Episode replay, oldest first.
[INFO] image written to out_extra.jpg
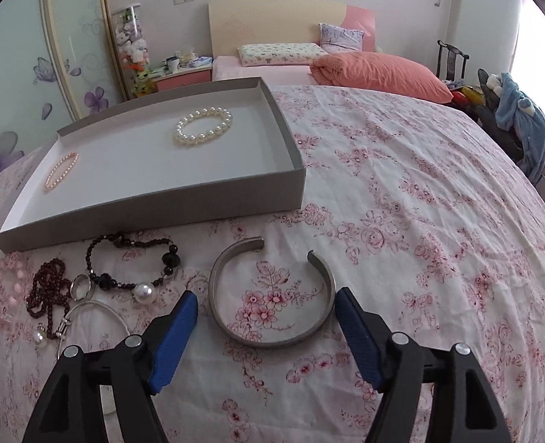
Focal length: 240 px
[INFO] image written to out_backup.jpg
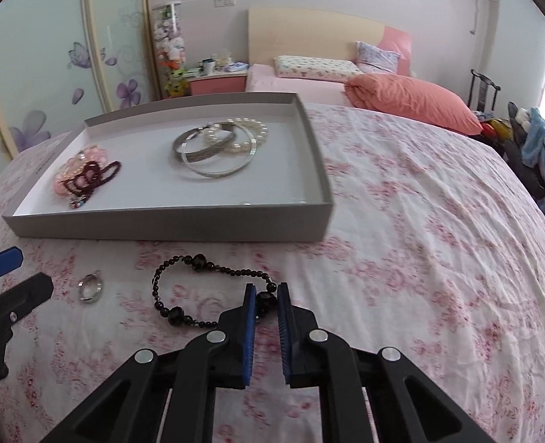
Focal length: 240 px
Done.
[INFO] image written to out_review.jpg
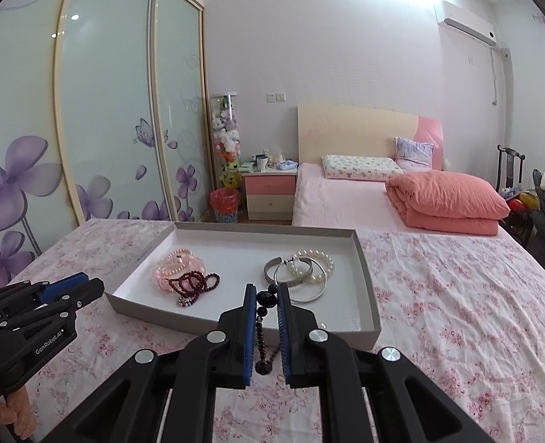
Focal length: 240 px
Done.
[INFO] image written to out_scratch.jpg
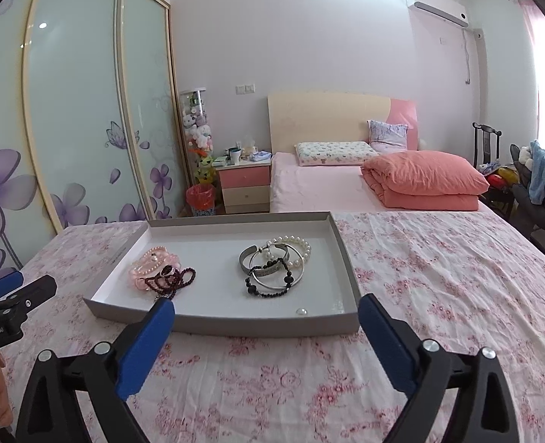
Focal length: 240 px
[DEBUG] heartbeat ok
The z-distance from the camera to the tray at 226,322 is 19.6 cm.
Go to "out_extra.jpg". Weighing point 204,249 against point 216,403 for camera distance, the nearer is point 216,403.
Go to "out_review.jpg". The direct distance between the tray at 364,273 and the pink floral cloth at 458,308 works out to 15.0 cm.
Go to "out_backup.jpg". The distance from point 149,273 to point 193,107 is 22.8 cm.
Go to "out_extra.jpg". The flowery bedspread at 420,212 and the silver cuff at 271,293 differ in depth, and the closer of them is the silver cuff.
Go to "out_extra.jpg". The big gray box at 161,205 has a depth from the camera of 13.0 cm.
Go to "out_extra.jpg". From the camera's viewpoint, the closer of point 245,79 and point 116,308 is point 116,308.
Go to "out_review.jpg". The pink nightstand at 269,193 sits 203.4 cm from the camera.
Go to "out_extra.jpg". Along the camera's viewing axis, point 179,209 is 13.7 cm out.
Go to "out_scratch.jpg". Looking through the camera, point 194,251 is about 35.0 cm away.
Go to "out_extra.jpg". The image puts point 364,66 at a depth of 86.0 cm.
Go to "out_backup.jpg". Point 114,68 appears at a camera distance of 106.8 cm.
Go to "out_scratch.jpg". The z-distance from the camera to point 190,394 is 15.5 cm.
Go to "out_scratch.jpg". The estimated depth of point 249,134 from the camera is 213.1 cm.
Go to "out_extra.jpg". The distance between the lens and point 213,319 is 11.3 cm.
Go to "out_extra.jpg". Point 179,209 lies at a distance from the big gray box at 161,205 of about 1.2 cm.
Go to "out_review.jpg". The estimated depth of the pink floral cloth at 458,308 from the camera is 22.4 cm.
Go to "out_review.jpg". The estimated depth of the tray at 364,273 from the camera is 28.2 cm.
